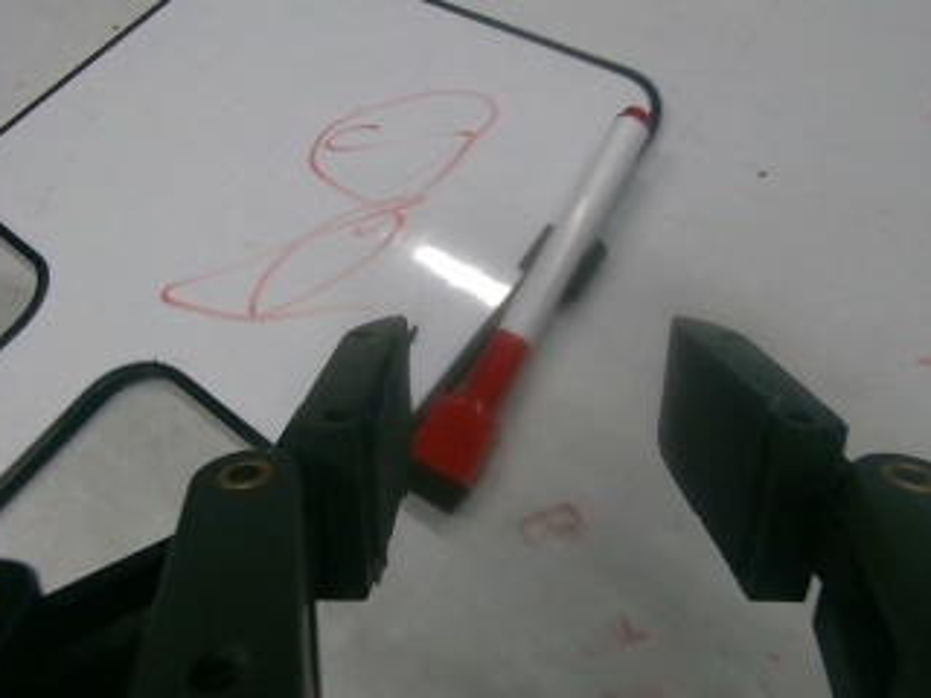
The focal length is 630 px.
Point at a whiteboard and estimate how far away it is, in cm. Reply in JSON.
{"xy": [295, 173], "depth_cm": 20.2}
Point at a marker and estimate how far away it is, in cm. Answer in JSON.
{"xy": [455, 431], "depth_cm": 15.0}
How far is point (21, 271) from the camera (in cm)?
20.3
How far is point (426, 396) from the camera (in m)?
0.162
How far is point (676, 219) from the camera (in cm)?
18.0
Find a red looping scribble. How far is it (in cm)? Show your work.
Pixel: (391, 149)
Endpoints: (240, 319), (468, 91)
Apparent span = √((468 − 240)² + (319 − 91)²) = 322 px
True span ≈ 10.4 cm
Depth = focal length × true span ÷ apparent span = 630 × 10.4 ÷ 322 = 20.3 cm
